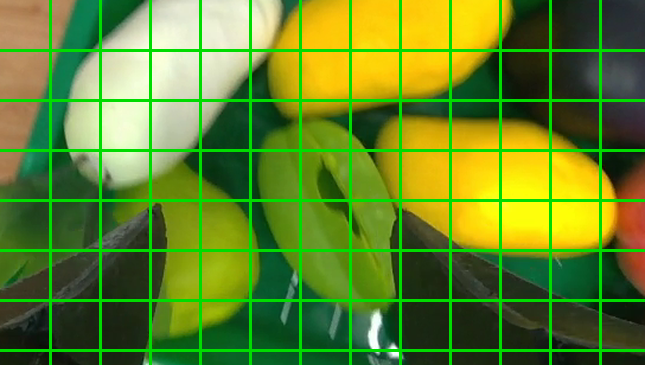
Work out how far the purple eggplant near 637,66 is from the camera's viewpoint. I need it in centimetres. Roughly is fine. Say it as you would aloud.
Twenty-three centimetres.

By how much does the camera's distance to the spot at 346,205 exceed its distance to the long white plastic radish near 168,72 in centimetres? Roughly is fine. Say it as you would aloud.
Four centimetres.

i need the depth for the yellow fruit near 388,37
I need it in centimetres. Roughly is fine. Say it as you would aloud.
Twenty-three centimetres.

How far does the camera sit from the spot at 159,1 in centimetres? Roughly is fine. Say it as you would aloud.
Twenty centimetres.

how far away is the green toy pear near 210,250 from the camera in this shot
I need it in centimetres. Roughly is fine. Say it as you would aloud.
Twenty-one centimetres.

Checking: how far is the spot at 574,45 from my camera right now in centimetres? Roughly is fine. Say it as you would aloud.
Twenty-three centimetres.

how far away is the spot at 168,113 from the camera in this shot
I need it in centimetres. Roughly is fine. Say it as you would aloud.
Nineteen centimetres.

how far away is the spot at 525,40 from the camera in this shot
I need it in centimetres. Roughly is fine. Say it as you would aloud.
Twenty-five centimetres.

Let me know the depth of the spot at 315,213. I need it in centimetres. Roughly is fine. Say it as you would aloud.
Twenty-three centimetres.

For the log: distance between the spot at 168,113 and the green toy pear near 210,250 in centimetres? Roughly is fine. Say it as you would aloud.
Six centimetres.

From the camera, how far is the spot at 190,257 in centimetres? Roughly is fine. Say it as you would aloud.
Twenty centimetres.

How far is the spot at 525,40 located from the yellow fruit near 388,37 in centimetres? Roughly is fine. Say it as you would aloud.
Seven centimetres.

